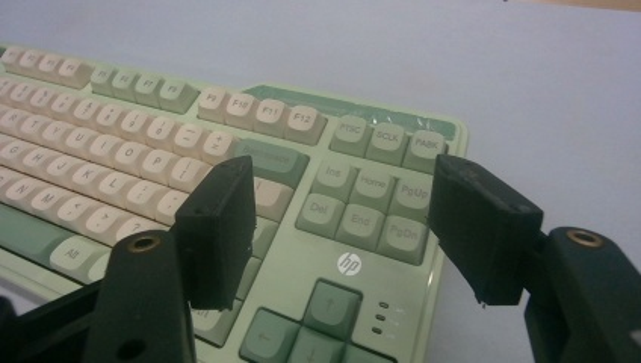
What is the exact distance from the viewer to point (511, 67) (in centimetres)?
23.7

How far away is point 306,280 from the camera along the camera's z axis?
5.38 inches

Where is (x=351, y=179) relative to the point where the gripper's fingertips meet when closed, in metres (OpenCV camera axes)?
(0.006, -0.010, 0.039)

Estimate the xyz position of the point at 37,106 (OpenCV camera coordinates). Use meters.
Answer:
(-0.176, -0.047, 0.203)

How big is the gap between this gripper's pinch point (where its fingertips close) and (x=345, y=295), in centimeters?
3.8

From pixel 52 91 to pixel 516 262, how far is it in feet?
0.863

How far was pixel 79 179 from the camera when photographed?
0.557 ft

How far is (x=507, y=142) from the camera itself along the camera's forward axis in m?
0.200

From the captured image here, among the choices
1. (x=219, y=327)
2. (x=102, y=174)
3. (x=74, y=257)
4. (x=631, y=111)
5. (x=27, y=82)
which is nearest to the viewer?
(x=219, y=327)

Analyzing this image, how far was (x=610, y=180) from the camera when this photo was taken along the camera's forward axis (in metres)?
0.180

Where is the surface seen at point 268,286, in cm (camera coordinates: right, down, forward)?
(-2.1, 4.4, 13.7)

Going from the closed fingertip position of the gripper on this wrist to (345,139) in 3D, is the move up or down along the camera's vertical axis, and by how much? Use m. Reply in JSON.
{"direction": "up", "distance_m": 0.029}

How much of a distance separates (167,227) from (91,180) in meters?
0.054

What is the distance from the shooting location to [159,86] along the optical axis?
0.649 feet

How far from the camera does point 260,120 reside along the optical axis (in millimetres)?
174

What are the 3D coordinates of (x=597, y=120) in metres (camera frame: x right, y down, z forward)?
(0.175, -0.039, 0.204)

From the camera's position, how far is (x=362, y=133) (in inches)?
6.32

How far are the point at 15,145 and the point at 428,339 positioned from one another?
24.0cm

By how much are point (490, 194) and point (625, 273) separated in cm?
2.8

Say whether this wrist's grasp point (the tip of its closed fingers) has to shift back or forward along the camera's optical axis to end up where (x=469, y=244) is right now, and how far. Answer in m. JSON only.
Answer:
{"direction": "back", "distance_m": 0.027}

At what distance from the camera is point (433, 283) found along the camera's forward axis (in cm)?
13.2

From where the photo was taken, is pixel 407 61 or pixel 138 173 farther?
pixel 407 61

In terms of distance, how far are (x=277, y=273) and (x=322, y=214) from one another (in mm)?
32

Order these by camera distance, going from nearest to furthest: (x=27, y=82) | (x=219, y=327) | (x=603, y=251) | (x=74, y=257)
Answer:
1. (x=603, y=251)
2. (x=219, y=327)
3. (x=74, y=257)
4. (x=27, y=82)

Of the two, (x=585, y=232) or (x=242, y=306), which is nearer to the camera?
(x=585, y=232)
